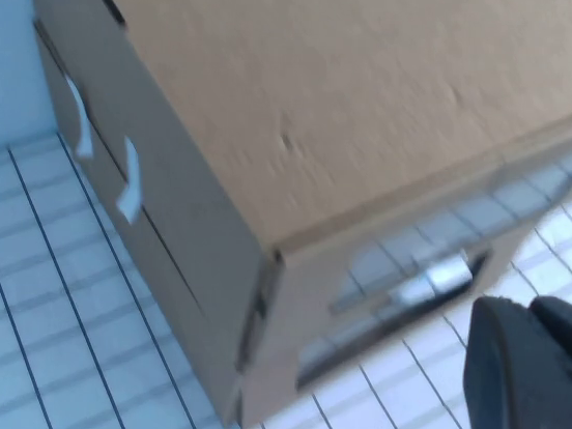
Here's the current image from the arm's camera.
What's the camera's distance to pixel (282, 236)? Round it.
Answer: approx. 0.28 m
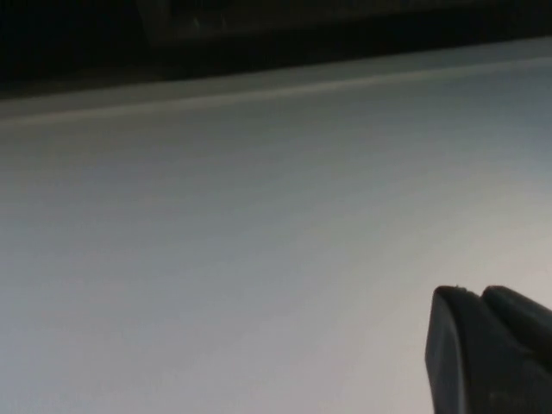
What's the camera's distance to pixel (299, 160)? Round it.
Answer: approx. 0.49 m
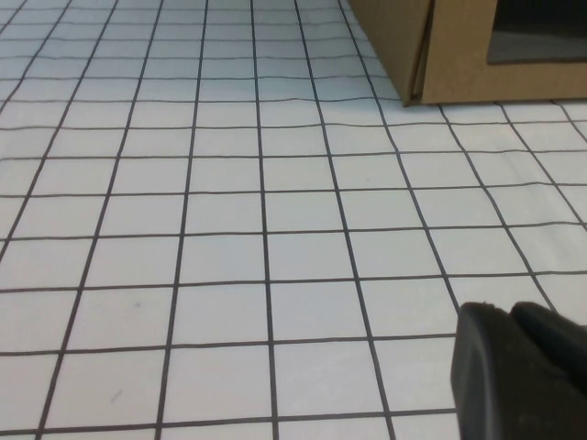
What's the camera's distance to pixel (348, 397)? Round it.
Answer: approx. 0.24 m
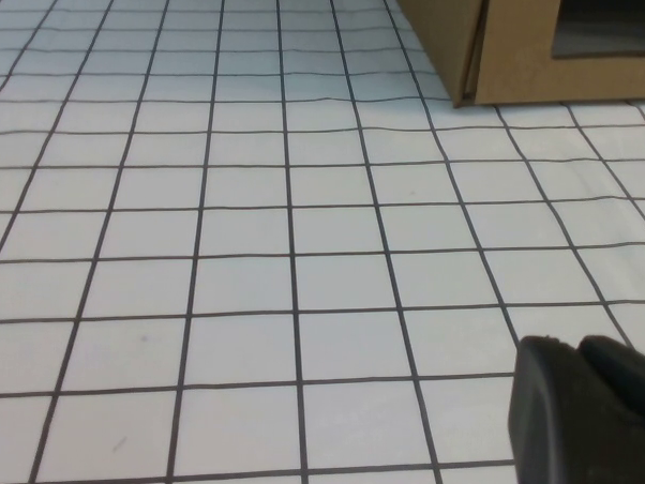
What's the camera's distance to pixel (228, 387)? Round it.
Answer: approx. 0.26 m
